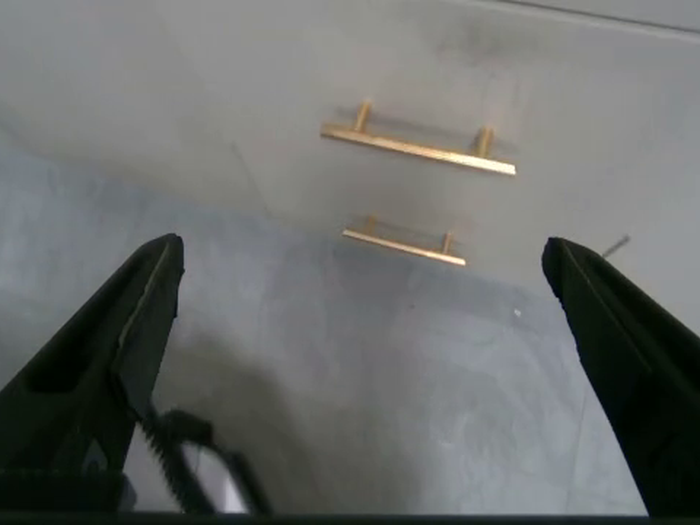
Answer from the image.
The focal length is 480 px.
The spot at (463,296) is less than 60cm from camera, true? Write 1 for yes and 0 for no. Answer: 0
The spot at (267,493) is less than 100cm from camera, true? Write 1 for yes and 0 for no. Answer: 1
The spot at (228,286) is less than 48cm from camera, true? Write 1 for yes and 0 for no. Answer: 0
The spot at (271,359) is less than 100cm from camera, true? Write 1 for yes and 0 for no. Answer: 1
